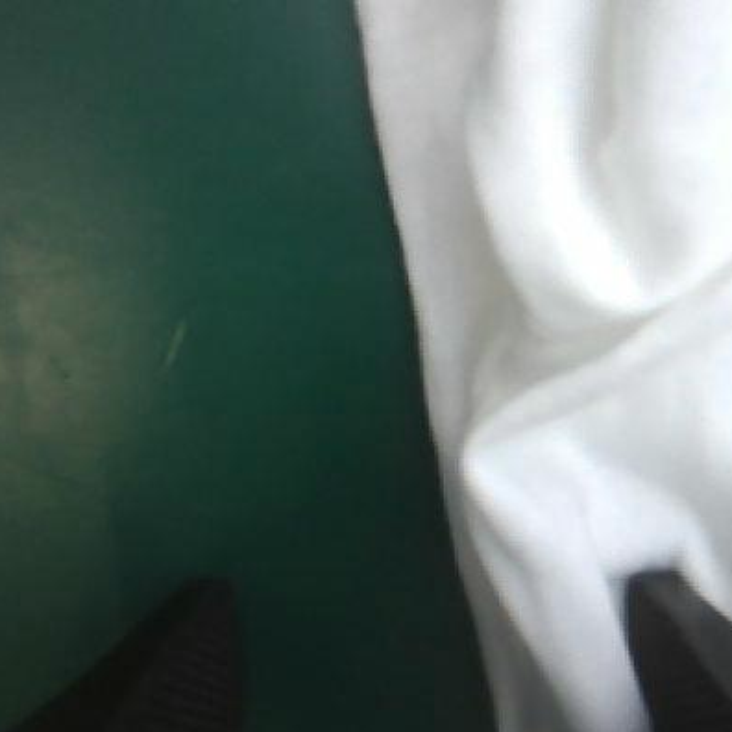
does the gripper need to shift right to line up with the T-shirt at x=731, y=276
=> yes
